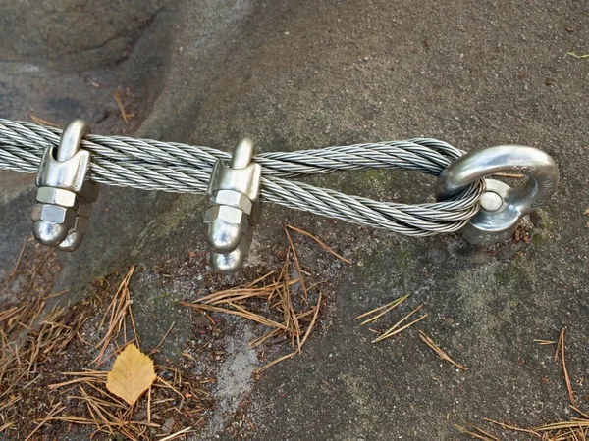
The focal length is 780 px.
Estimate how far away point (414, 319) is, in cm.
45.7
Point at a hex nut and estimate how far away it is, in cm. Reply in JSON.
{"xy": [227, 216], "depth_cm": 36.9}
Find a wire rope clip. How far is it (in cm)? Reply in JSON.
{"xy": [233, 208], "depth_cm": 37.0}
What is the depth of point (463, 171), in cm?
37.7
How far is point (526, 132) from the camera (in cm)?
50.3
